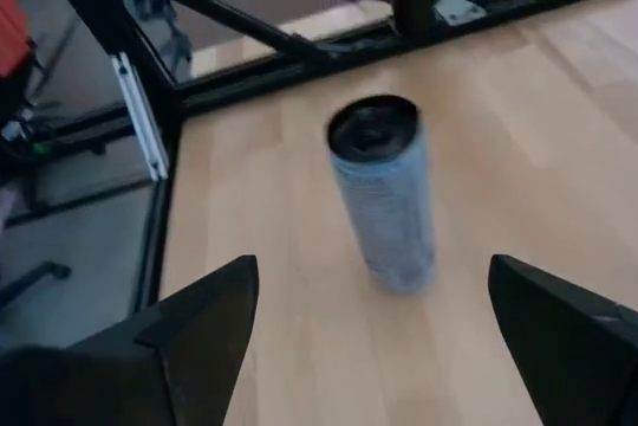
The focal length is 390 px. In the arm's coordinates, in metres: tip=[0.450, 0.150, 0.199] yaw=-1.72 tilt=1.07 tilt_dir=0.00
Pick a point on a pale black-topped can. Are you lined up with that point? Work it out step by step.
Pale black-topped can: pixel (376, 130)
Spot straight below the gripper: (429, 422)
Error right in the picture ≈ -0.002 m
Error up in the picture ≈ 0.126 m
Picture right, in the arm's axes = (cos(yaw), sin(yaw)) = (cos(-1.72), sin(-1.72)) = (-0.149, -0.989)
Picture up, in the arm's axes = (-sin(yaw), cos(yaw)) = (0.989, -0.149)
Move = error right × picture right + error up × picture up = -0.002 × (-0.149, -0.989) + 0.126 × (0.989, -0.149) = (0.125, -0.017) m
New position = tip + move = (0.450, 0.150) + (0.125, -0.017) = (0.575, 0.133) m
Length of the move = √(0.125² + (-0.017)²) = 0.126 m
Lined up (within 0.02 m)? 0.126 ≥ 0.02, so no
